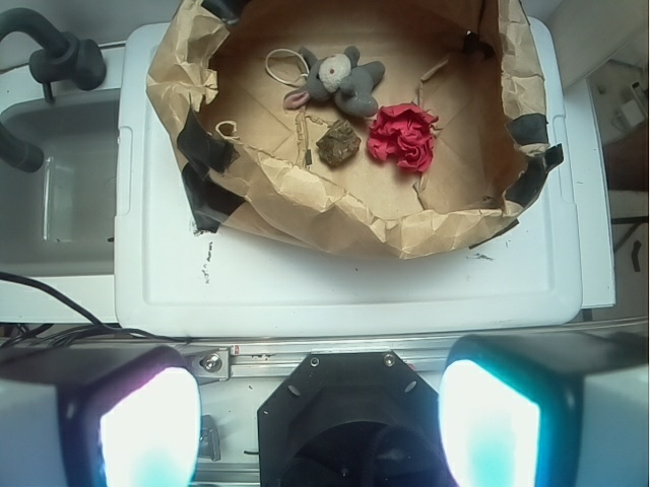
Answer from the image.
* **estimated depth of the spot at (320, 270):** 295 mm
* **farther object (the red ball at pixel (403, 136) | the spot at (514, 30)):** The red ball at pixel (403, 136)
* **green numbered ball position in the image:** Not in this picture
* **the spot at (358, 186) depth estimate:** 292 mm
